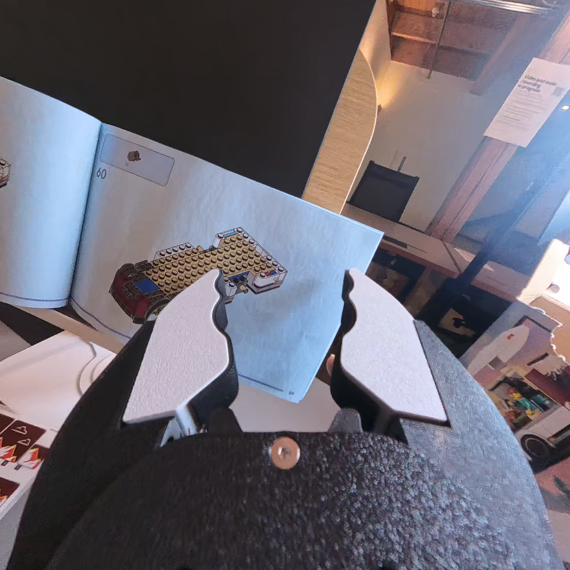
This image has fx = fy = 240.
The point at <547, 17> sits 2.415 metres from the camera.
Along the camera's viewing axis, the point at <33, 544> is 0.041 metres out.
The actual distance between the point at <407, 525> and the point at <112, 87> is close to 0.231 metres.
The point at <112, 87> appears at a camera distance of 0.147 metres.
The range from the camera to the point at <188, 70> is 0.139 metres.
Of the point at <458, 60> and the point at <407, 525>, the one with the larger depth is the point at <458, 60>.
